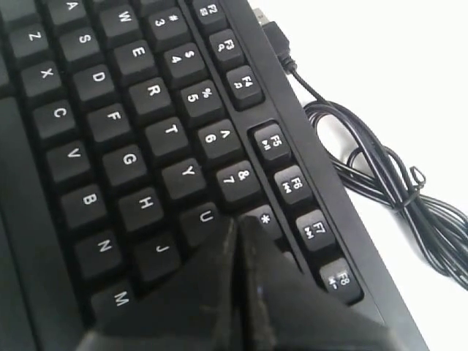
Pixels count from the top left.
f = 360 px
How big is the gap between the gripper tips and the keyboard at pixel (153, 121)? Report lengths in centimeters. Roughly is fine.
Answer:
7cm
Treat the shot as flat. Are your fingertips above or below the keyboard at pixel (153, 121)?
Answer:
below
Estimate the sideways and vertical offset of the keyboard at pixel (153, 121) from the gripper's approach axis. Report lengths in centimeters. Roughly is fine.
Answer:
left by 3cm / up by 4cm
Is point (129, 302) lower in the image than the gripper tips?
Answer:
yes
